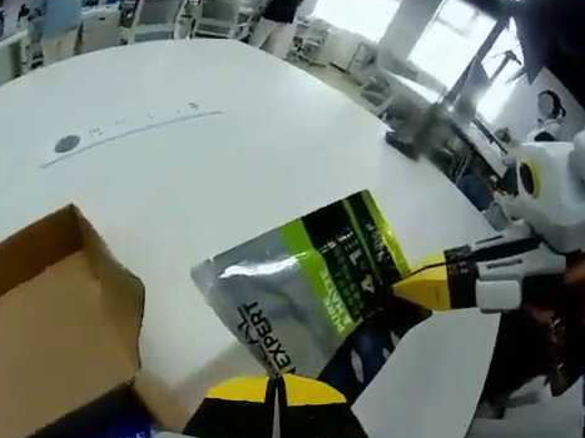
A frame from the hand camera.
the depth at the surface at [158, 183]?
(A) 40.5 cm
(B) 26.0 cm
B
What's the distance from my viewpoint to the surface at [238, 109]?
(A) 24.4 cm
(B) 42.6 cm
B
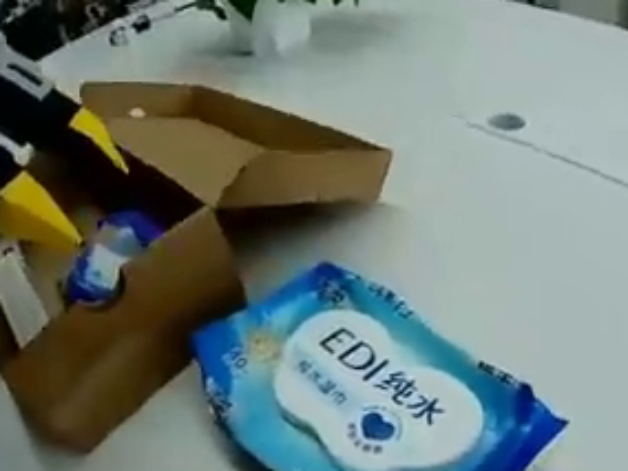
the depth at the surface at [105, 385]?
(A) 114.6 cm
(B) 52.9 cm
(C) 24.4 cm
C
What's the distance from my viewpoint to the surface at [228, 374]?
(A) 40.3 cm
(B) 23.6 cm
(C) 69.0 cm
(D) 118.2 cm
B
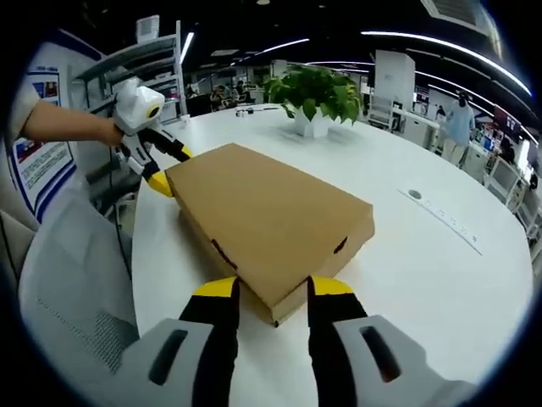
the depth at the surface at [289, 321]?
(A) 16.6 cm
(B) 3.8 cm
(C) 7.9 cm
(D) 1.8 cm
A
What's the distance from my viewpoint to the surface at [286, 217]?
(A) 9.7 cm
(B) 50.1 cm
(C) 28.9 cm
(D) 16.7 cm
D
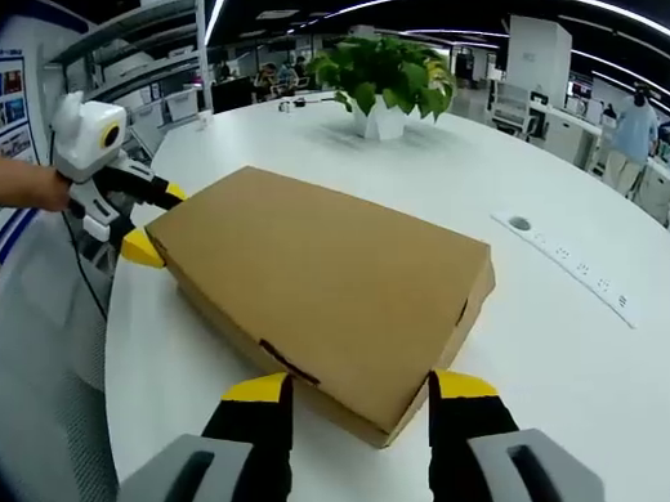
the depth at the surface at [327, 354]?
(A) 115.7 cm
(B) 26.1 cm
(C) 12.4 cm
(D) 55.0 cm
C
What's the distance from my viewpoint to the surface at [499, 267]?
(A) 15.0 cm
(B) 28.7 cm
B
